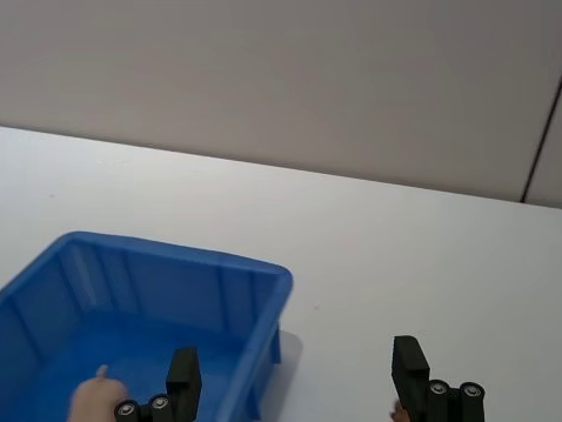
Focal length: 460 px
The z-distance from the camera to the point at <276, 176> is 21 inches.
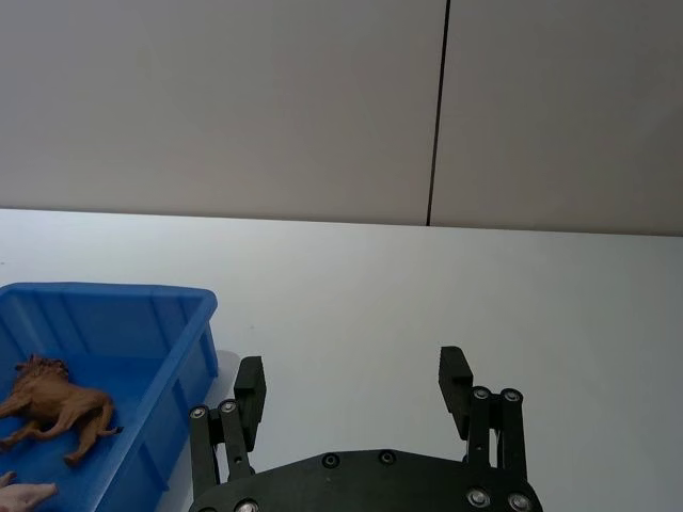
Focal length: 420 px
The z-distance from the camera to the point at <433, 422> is 12 inches.
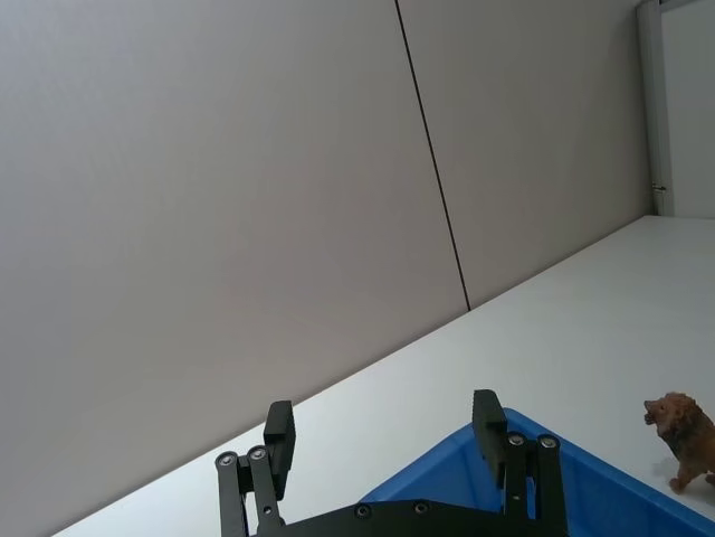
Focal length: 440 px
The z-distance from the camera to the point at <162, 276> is 18 inches.
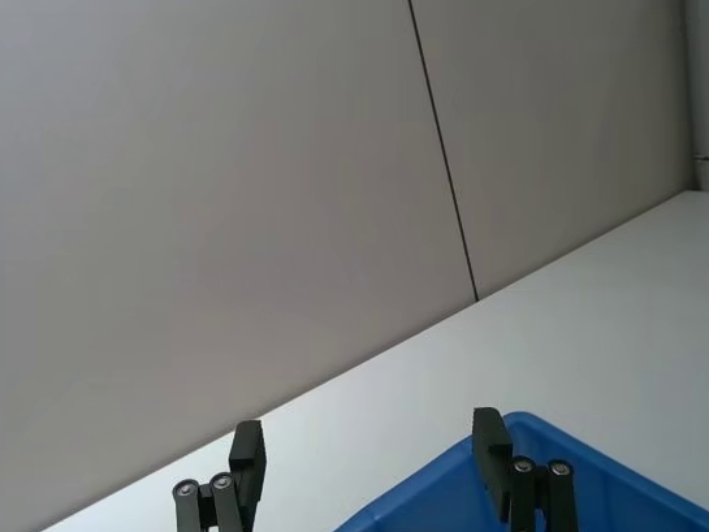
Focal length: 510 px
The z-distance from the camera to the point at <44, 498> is 17 inches.
